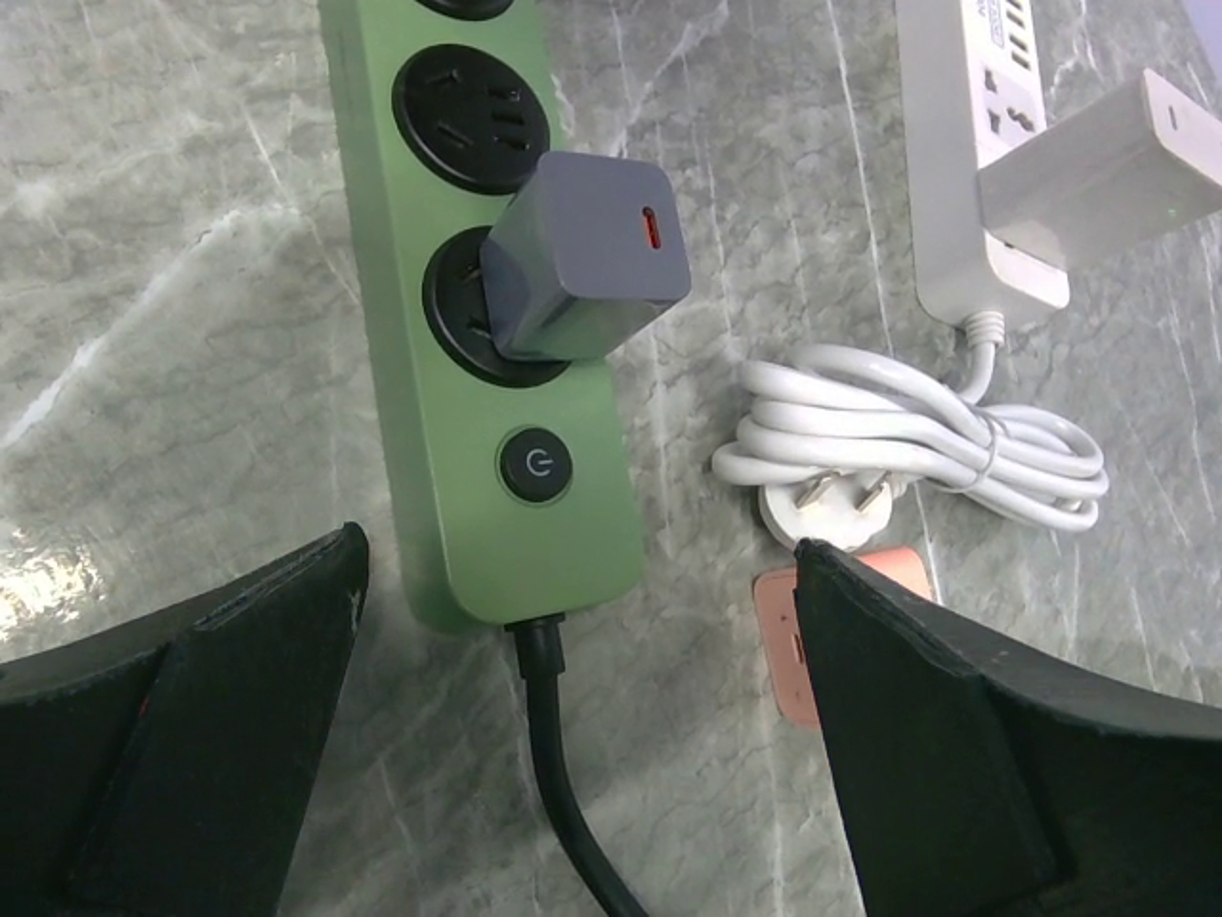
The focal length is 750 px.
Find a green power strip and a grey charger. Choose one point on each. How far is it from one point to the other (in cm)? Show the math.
Green power strip: pixel (430, 554), depth ≈ 14.9 cm
Grey charger: pixel (583, 258), depth ≈ 12.9 cm
Difference in the image plane ≈ 6.2 cm
Depth difference = 14.9 - 12.9 = 2.0 cm
Straight-line distance = √(difference in the image plane² + depth difference²) = √(6.2² + 2.0²) = 6.5 cm
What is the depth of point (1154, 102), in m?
0.219
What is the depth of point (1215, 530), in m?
0.362
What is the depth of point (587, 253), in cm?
12.9
